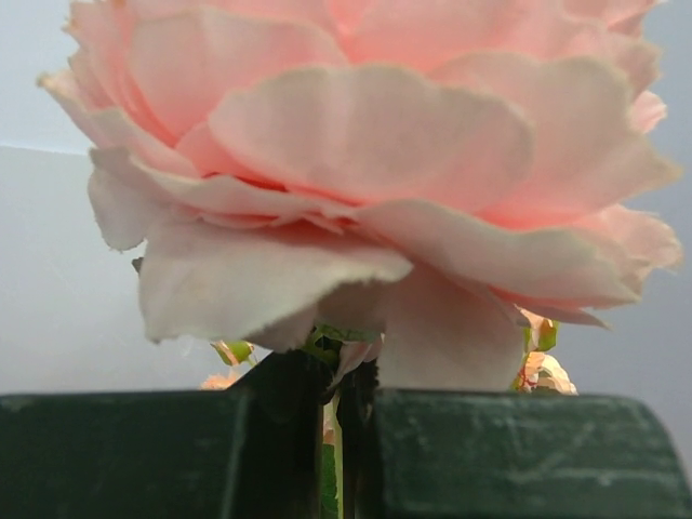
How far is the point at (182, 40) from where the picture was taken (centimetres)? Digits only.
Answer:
6.1
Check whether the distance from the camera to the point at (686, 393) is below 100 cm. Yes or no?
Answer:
yes
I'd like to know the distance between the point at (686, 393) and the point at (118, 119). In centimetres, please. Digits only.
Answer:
71.2
